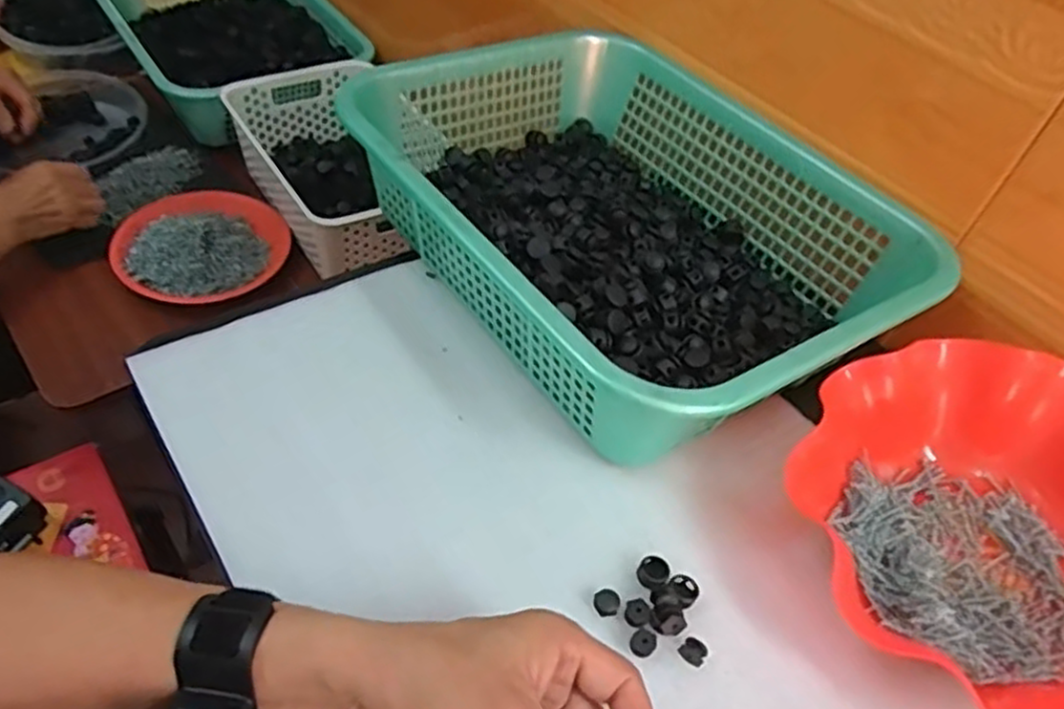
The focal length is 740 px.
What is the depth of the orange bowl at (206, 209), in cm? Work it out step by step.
Endpoints: (108, 247), (291, 247)
Actual size ~ 20.8 cm
Apparent size = 291 - 108 = 183 px
Distance = focal length * actual size / apparent size = 740 * 20.8 / 183 = 84.1 cm
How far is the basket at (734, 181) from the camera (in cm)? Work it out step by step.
Endpoints: (362, 69), (701, 435)
Actual size ~ 36.1 cm
Apparent size = sqrt((701 - 362)**2 + (435 - 69)**2) = 499 px
Distance = focal length * actual size / apparent size = 740 * 36.1 / 499 = 53.5 cm
